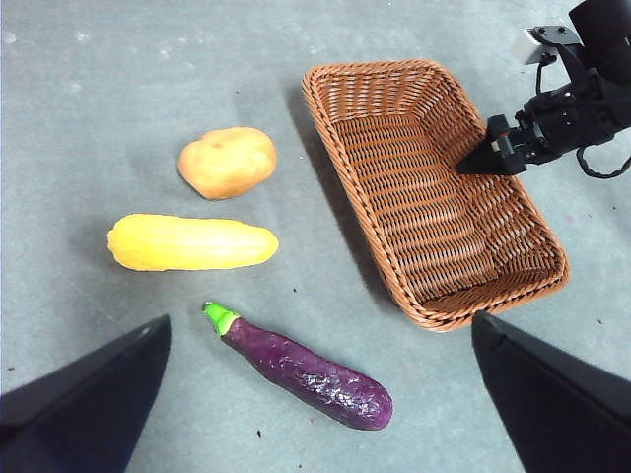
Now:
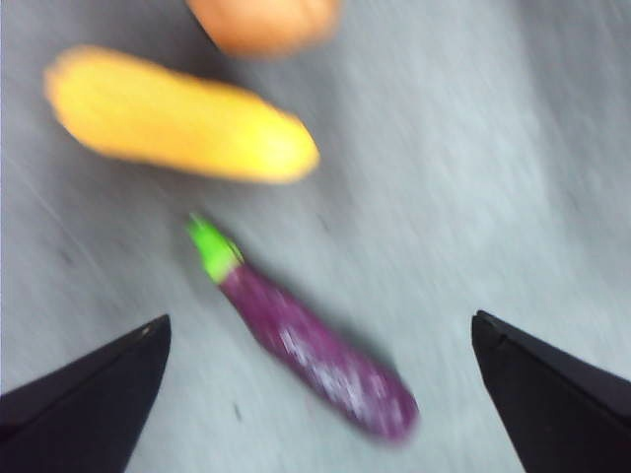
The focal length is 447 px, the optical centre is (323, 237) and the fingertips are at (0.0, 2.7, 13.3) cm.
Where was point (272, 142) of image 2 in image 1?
[249, 241]
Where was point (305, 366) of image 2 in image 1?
[301, 380]
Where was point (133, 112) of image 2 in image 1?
[161, 241]
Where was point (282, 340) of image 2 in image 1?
[281, 366]
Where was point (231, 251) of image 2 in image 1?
[233, 315]
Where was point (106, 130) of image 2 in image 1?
[144, 257]
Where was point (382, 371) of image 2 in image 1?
[359, 376]
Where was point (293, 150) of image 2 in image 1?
[264, 244]
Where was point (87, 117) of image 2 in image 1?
[133, 250]
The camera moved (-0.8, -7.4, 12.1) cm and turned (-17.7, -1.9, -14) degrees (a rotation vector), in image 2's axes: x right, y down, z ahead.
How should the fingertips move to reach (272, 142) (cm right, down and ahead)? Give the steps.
Match in image 1: (249, 241)
Lens distortion: small
Without the rotation = (249, 241) rotated by (17.7, 1.9, 14) degrees = (279, 83)
Parallax in y = 83 - 142 = -59 px
Pixels from centre = 83 - 237 = -154 px
Depth = (focal length · move down - pixels from centre · move ahead) / parallax = (447 · (-7.4) - (-154) · 12.1) / (-59) = (-3307.8 - (-1863.4)) / (-59) = -1444.4 / (-59) = 24.5 cm
Right of the camera = (x - centre x) · depth / focal length = (272 - 323) · 24.5 / 447 = -2.8 cm
Down from the camera = (y - centre y) · depth / focal length = (142 - 237) · 24.5 / 447 = -5.2 cm
From the fingertips = (right, down, depth) - fingertips = (-2.8, -5.2, 24.5) - (0.0, 2.7, 13.3) = (-2.8, -7.9, 11.2) cm
If I closed now, would that point be between the fingertips? no
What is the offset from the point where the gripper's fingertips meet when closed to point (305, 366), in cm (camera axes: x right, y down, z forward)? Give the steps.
Match in image 1: (301, 380)
Lens distortion: small
Without the rotation = (301, 380) rotated by (17.7, 1.9, 14) degrees = (301, 231)
Parallax in y = 231 - 366 = -135 px
Pixels from centre = 231 - 237 = -6 px
Depth = (focal length · move down - pixels from centre · move ahead) / parallax = (447 · (-7.4) - (-6) · 12.1) / (-135) = (-3307.8 - (-72.6)) / (-135) = -3235.2 / (-135) = 24.0 cm
Right of the camera = (x - centre x) · depth / focal length = (305 - 323) · 24.0 / 447 = -1.0 cm
Down from the camera = (y - centre y) · depth / focal length = (366 - 237) · 24.0 / 447 = 6.9 cm
From the fingertips = (right, down, depth) - fingertips = (-1.0, 6.9, 24.0) - (0.0, 2.7, 13.3) = (-1.0, 4.2, 10.7) cm
If I closed now, would that point be between the fingertips? no
